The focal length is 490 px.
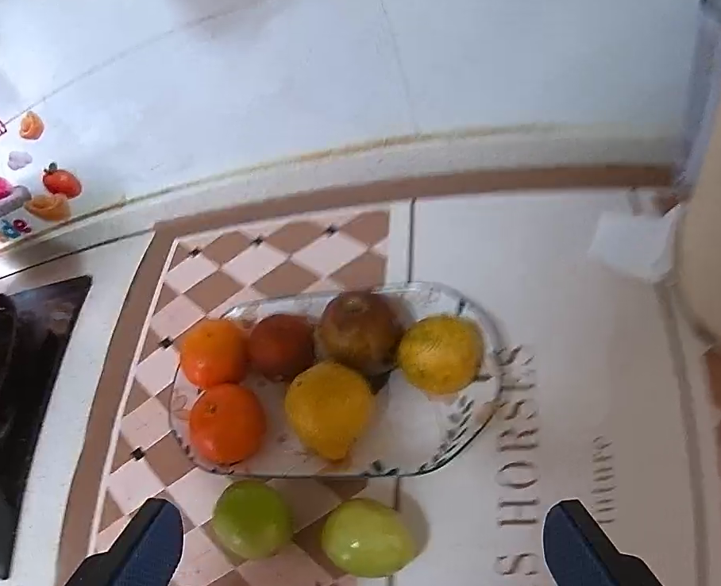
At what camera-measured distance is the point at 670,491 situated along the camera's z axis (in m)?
0.28

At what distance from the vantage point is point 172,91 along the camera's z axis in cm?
44.3

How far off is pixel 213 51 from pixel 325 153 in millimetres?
164

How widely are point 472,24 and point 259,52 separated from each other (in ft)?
0.62

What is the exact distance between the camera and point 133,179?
0.55 meters

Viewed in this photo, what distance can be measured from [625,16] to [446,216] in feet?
0.86

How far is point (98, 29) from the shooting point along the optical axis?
1.220 feet

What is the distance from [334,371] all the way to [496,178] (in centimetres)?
27.9

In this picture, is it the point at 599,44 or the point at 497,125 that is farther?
the point at 497,125

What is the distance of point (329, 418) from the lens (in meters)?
0.32

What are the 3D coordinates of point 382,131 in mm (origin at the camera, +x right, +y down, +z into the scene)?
(22, -165, 482)

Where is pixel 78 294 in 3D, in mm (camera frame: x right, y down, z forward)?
(-371, -10, 573)

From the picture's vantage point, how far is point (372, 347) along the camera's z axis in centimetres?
34.5

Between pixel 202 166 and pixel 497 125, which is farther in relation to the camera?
pixel 202 166

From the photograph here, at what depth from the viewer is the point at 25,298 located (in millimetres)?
616

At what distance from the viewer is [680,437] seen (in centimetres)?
29.3

